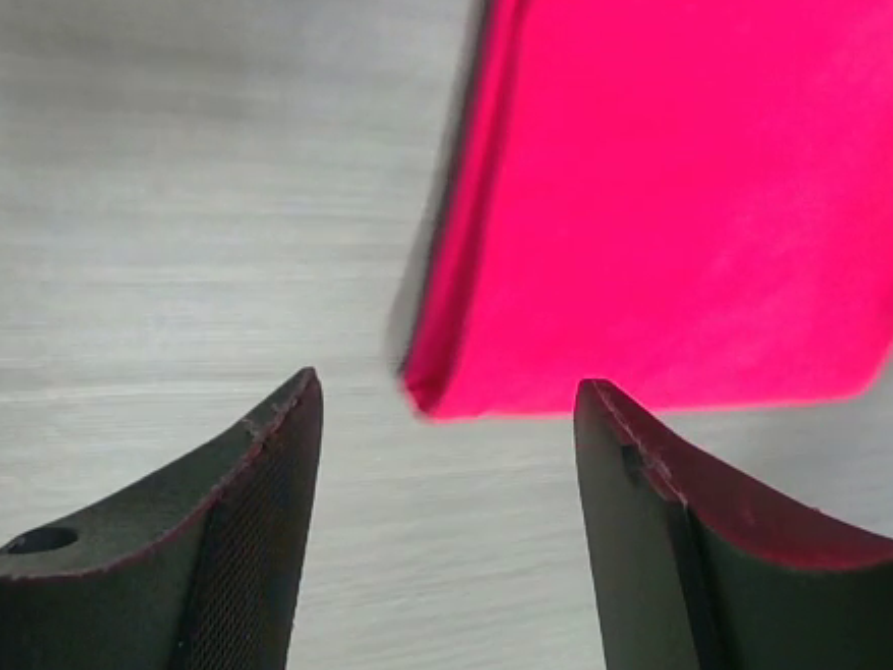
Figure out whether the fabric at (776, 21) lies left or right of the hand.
Right.
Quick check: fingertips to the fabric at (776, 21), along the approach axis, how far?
0.128m.
